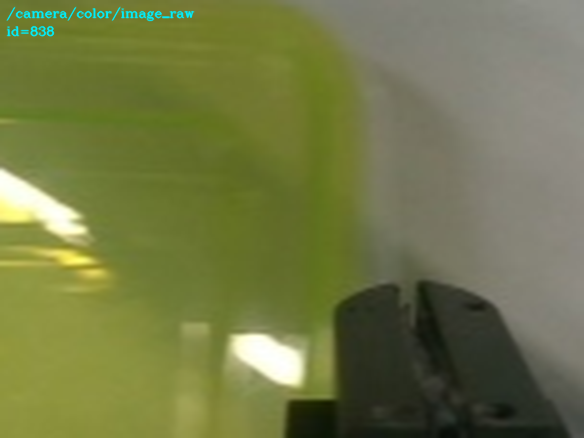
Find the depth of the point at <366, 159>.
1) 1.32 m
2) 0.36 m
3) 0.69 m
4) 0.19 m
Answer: 4)
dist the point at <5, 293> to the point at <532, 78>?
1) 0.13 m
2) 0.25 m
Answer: 1)
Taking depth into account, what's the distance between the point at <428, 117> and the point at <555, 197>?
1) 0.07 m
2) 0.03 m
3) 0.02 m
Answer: 2)
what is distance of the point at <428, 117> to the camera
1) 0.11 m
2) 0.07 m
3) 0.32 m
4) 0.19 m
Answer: 4)
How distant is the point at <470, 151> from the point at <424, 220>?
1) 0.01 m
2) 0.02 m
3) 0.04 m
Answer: 2)
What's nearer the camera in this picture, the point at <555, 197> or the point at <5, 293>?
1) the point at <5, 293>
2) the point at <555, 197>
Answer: 1)
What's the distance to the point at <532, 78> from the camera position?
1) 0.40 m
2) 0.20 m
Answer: 2)
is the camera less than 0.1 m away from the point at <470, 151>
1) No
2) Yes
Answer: 1)
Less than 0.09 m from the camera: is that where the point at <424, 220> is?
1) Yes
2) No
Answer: 2)
